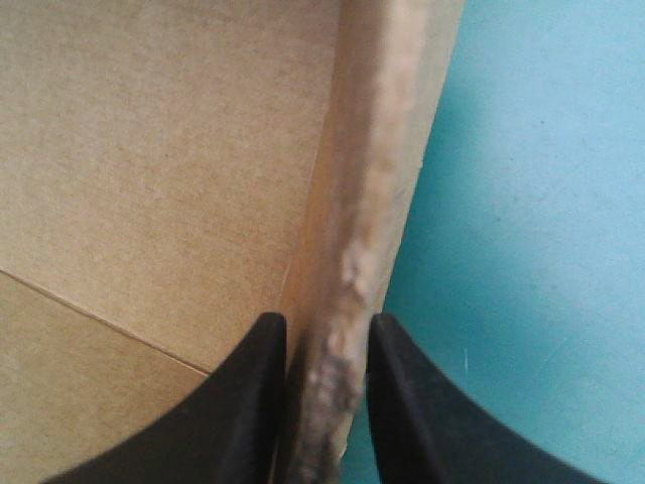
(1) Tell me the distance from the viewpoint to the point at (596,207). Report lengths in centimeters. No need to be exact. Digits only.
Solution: 19
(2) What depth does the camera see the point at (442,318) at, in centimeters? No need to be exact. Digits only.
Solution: 20
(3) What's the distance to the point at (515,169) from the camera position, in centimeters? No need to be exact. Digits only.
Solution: 20
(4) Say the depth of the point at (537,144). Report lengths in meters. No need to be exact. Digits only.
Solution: 0.20
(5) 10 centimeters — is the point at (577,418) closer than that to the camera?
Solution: No
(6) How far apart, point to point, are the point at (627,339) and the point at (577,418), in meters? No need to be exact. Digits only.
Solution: 0.03
